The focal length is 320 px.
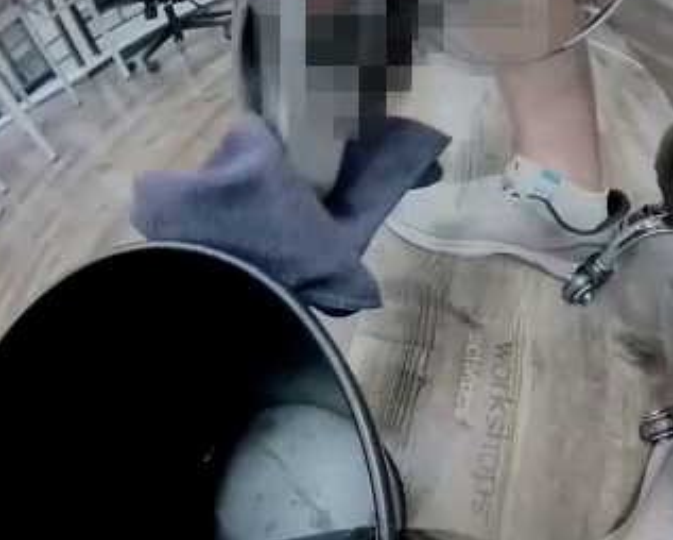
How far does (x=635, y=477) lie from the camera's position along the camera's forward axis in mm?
197

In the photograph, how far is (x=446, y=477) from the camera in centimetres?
24.9

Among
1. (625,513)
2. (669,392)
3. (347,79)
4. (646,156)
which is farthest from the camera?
(646,156)

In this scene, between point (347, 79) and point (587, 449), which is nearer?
point (347, 79)

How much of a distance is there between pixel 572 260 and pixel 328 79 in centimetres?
37.5

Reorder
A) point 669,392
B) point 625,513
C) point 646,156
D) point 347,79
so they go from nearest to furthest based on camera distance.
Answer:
point 347,79, point 625,513, point 669,392, point 646,156

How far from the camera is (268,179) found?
0.112 m

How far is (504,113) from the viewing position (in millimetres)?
635

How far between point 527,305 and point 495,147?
0.342 meters

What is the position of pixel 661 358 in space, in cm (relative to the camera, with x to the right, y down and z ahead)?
(40.2, 7.9, 27.0)

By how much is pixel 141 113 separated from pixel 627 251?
138.9 centimetres

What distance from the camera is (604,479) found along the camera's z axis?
206 millimetres

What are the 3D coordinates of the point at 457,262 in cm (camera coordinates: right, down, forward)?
(15.7, -1.5, 41.1)

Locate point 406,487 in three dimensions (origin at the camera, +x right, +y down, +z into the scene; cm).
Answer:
(6.3, 20.4, 24.9)

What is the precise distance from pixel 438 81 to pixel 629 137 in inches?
18.16

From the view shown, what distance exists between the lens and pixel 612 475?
206 millimetres

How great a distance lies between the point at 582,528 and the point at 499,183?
15.22 inches

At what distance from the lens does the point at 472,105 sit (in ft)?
2.191

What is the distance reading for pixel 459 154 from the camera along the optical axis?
1.827 feet

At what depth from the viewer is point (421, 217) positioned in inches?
16.88

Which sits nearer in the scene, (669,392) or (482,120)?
(669,392)

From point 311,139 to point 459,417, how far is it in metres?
0.287

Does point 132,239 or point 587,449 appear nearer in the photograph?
point 587,449
